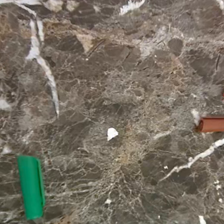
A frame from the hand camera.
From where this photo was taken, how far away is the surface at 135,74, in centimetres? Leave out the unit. 24.8
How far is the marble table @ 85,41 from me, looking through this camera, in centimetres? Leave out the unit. 24.3
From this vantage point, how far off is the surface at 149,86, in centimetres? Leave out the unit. 24.9
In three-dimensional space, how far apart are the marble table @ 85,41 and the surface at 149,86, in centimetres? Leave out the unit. 6.4
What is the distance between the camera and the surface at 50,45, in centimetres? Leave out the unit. 23.5
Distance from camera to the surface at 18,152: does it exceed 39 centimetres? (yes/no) No.
